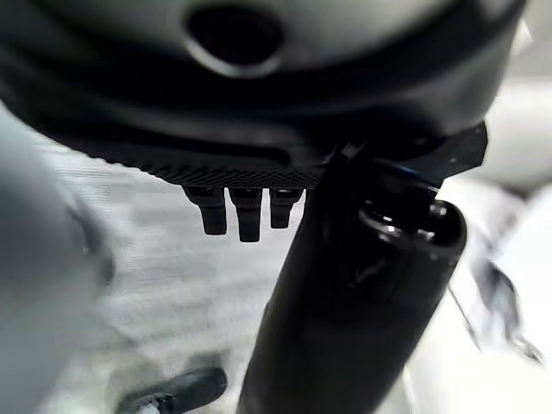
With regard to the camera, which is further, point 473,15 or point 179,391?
point 179,391

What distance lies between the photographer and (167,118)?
0.189 ft

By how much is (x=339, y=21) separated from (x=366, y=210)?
35 mm

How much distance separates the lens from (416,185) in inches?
2.36

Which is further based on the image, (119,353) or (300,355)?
(119,353)

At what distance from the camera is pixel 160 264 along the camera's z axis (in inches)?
22.71

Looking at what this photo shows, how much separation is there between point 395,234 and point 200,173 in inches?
2.15

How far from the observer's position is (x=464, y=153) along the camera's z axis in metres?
0.060

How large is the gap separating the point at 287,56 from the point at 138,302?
623mm

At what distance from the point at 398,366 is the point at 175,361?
60.9 centimetres

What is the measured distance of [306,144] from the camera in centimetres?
6.3

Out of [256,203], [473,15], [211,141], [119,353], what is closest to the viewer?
[473,15]

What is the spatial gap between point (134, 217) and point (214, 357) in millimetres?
353

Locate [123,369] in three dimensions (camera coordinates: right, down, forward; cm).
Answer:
(-32.3, 29.9, 51.3)

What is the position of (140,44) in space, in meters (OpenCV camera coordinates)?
(-0.025, -0.029, 0.045)

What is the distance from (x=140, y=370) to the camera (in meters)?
0.522

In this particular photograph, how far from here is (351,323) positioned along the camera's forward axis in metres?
0.063

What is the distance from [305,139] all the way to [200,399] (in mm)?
635

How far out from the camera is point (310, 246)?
6.3 cm

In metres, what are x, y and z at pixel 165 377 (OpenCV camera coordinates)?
(-0.251, 0.326, 0.533)

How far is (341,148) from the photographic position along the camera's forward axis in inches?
2.51

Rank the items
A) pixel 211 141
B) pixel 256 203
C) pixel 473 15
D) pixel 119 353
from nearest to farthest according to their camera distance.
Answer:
pixel 473 15 < pixel 211 141 < pixel 256 203 < pixel 119 353
